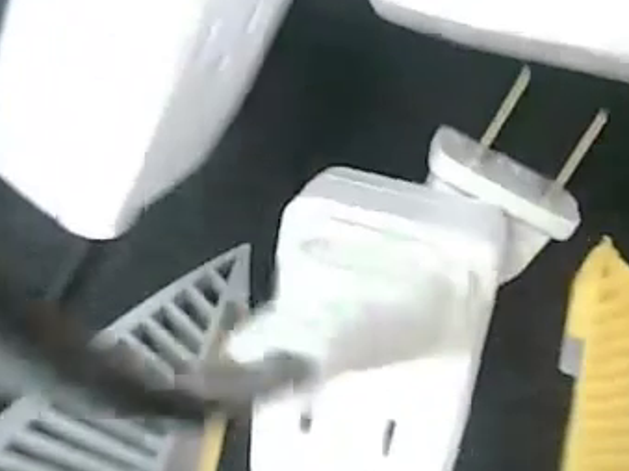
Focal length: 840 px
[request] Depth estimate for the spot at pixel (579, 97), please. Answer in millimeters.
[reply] About 133 mm from the camera.
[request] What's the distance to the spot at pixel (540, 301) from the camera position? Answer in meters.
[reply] The depth is 0.148 m.
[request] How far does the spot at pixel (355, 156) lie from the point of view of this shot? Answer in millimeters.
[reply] Roughly 138 mm from the viewpoint.
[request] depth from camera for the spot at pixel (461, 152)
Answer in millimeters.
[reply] That's 121 mm.
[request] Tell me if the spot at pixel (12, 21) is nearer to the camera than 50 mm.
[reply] no
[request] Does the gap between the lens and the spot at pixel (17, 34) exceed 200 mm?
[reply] no
